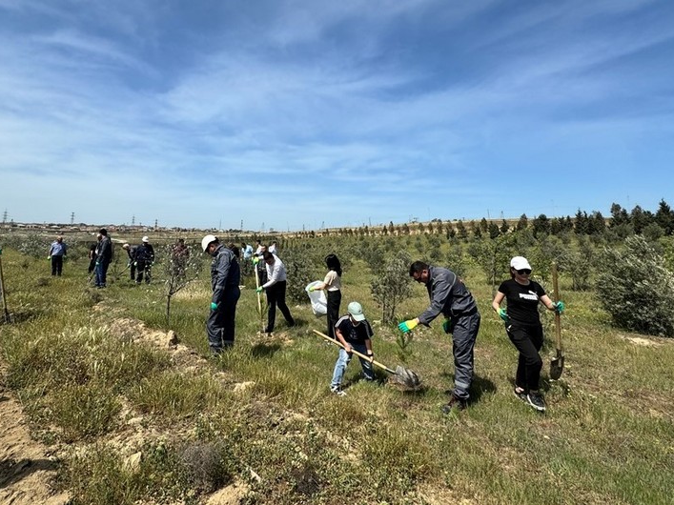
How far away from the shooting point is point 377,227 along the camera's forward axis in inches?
3126

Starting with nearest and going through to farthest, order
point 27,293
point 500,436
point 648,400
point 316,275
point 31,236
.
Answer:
1. point 500,436
2. point 648,400
3. point 27,293
4. point 316,275
5. point 31,236

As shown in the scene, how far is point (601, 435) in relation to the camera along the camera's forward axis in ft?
16.5

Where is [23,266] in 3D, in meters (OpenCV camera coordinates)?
(-14.95, 0.68, 19.06)

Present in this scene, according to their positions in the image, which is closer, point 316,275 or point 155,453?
point 155,453

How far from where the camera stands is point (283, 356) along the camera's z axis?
7.21 metres

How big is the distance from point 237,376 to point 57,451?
2.38 meters

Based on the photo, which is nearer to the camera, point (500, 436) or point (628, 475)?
point (628, 475)

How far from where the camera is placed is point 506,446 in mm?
4651

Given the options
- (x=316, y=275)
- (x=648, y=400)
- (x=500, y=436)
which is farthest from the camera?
(x=316, y=275)

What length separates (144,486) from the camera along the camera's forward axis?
332cm

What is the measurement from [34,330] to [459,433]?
7042 mm

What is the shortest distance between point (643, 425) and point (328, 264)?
5.42 meters

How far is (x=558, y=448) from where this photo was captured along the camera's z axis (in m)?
4.61

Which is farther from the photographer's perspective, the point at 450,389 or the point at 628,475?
the point at 450,389

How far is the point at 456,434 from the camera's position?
15.8 feet

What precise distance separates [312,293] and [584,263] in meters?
15.9

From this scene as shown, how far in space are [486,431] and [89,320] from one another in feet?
24.4

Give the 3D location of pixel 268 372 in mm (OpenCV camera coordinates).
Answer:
(-963, 1676, 5687)

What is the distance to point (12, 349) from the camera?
593cm

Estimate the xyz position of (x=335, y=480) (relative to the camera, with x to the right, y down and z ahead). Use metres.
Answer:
(-0.02, 1.98, 3.55)

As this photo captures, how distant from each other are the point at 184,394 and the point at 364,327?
2.65 meters

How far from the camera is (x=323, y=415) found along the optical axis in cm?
471
